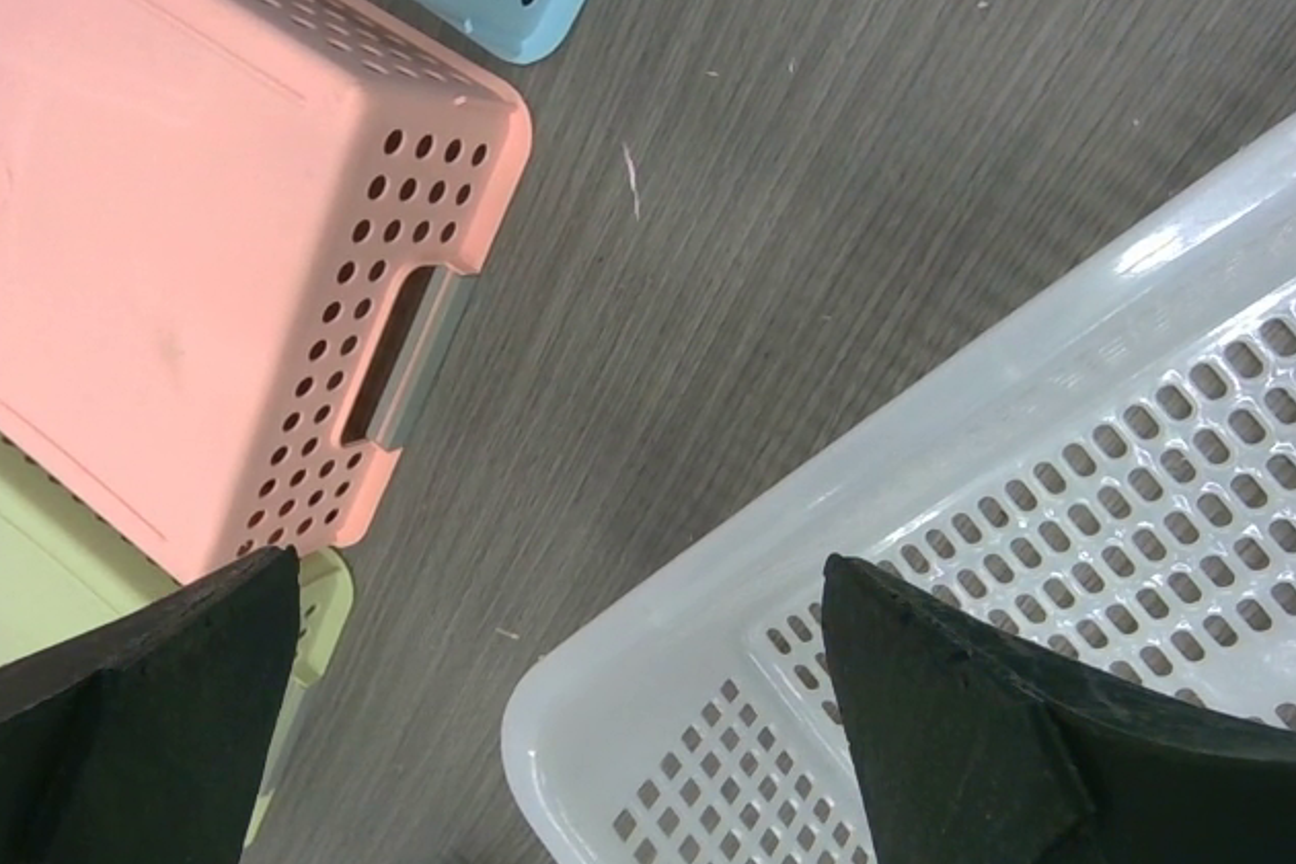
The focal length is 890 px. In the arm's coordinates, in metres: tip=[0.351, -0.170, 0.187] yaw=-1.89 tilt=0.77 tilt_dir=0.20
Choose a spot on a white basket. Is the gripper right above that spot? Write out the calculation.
White basket: pixel (1151, 481)
Going straight down, the gripper lands at: (782, 416)
Offset right in the picture ≈ 0.109 m
Offset up in the picture ≈ -0.011 m
Picture right, in the arm's axes = (cos(yaw), sin(yaw)) = (cos(-1.89), sin(-1.89)) = (-0.314, -0.949)
Picture up, in the arm's axes = (-sin(yaw), cos(yaw)) = (0.949, -0.314)
Move = offset right × picture right + offset up × picture up = 0.109 × (-0.314, -0.949) + (-0.011) × (0.949, -0.314) = (-0.045, -0.100) m
Goal = tip + move = (0.351, -0.170) + (-0.045, -0.100) = (0.306, -0.270) m
Distance to move = √((-0.045)² + (-0.100)²) = 0.110 m
Lined up (within 0.02 m)? 0.110 ≥ 0.02, so no
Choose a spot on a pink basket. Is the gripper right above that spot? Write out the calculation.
Pink basket: pixel (140, 173)
Going straight down, the gripper lands at: (782, 416)
Offset right in the picture ≈ -0.190 m
Offset up in the picture ≈ 0.077 m
Picture right, in the arm's axes = (cos(yaw), sin(yaw)) = (cos(-1.89), sin(-1.89)) = (-0.314, -0.949)
Picture up, in the arm's axes = (-sin(yaw), cos(yaw)) = (0.949, -0.314)
Move = offset right × picture right + offset up × picture up = -0.190 × (-0.314, -0.949) + 0.077 × (0.949, -0.314) = (0.133, 0.156) m
Goal = tip + move = (0.351, -0.170) + (0.133, 0.156) = (0.484, -0.014) m
Distance to move = √(0.133² + 0.156²) = 0.205 m
Lined up (within 0.02 m)? 0.205 ≥ 0.02, so no
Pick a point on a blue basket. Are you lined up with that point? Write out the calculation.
Blue basket: pixel (510, 7)
Going straight down, the gripper lands at: (782, 416)
Offset right in the picture ≈ -0.082 m
Offset up in the picture ≈ 0.127 m
Picture right, in the arm's axes = (cos(yaw), sin(yaw)) = (cos(-1.89), sin(-1.89)) = (-0.314, -0.949)
Picture up, in the arm's axes = (-sin(yaw), cos(yaw)) = (0.949, -0.314)
Move = offset right × picture right + offset up × picture up = -0.082 × (-0.314, -0.949) + 0.127 × (0.949, -0.314) = (0.146, 0.038) m
Goal = tip + move = (0.351, -0.170) + (0.146, 0.038) = (0.497, -0.132) m
Distance to move = √(0.146² + 0.038²) = 0.151 m
Lined up (within 0.02 m)? 0.151 ≥ 0.02, so no
